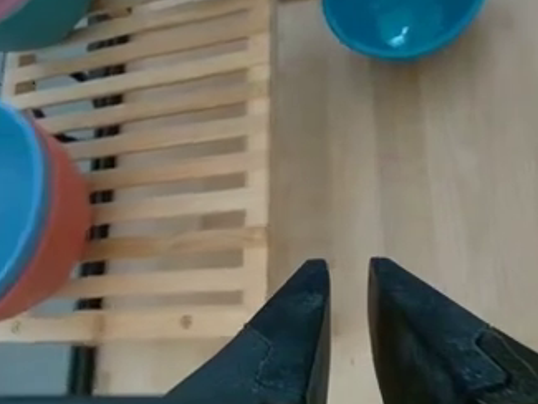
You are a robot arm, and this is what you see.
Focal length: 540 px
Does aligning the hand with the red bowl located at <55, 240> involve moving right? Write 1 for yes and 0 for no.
0

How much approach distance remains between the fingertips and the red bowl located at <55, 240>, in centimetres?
Roughly 20.2 centimetres.

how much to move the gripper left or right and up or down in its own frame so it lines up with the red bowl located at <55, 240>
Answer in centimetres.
Left by 16.5 centimetres; down by 8.7 centimetres.

